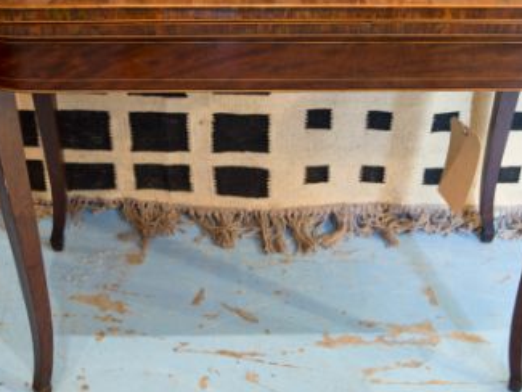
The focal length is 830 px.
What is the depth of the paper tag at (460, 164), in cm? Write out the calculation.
Edges: (468, 125), (452, 211)
True span ≈ 11.2 cm
Apparent span = sqrt((468 - 452)^2 + (211 - 125)^2) = 87 px
Depth = focal length * true span / apparent span = 830 * 11.2 / 87 = 106.9 cm
